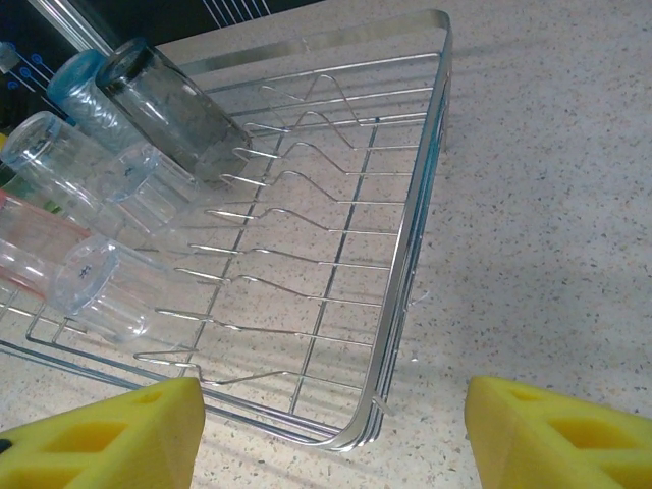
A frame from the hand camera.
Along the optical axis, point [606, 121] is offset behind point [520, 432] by 24.8 cm.
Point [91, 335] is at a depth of 43.6 cm.
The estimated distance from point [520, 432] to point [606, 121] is 34.0 cm.
